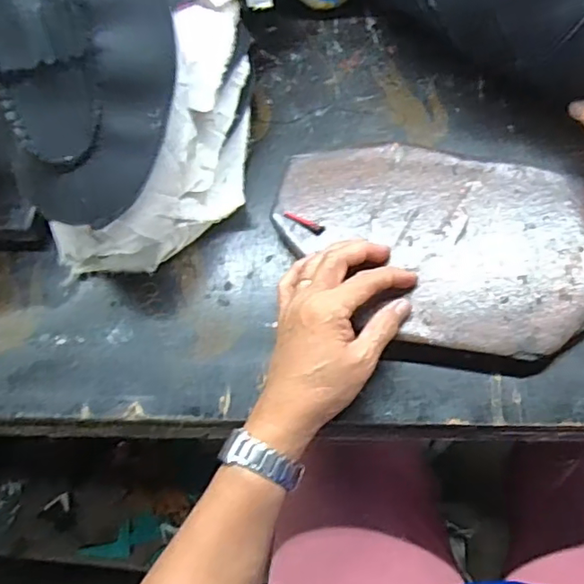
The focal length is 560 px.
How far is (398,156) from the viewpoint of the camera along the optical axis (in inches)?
18.43

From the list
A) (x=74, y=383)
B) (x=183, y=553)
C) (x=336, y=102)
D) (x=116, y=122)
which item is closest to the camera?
(x=183, y=553)

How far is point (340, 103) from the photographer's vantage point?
1.714 feet

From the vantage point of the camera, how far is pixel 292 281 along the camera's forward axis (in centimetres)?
42.9

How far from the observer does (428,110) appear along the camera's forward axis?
1.658 ft

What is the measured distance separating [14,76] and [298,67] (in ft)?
0.850

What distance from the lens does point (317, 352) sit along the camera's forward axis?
37.6cm

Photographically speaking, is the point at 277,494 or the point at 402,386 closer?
the point at 277,494

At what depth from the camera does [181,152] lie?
435mm

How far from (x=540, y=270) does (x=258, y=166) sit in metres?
0.258

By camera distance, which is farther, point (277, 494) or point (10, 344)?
point (10, 344)

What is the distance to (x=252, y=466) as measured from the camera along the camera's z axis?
0.366 metres

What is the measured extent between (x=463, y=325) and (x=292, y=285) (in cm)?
13.3

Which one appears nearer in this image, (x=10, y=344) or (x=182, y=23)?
(x=182, y=23)

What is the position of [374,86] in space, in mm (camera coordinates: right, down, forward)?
(81, -199, 525)

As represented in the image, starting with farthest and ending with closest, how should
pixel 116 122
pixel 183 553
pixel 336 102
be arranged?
pixel 336 102 > pixel 116 122 > pixel 183 553

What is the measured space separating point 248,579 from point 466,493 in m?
0.811

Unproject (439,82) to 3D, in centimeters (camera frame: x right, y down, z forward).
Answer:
(14.3, -20.2, 51.6)

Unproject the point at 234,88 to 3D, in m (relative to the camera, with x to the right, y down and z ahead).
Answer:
(-0.045, -0.171, 0.471)

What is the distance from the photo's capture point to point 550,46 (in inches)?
16.00

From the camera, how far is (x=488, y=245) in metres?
0.427

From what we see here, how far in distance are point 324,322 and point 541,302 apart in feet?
0.554

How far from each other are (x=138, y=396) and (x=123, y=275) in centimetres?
10.2
